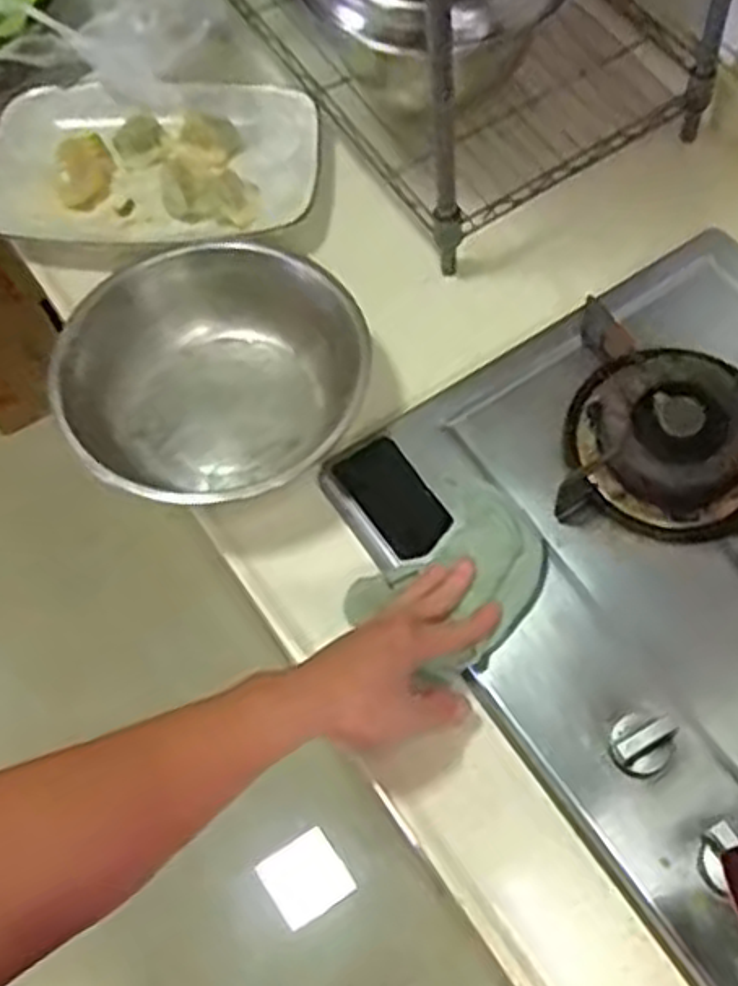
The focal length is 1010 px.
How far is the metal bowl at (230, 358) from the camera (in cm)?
78.7
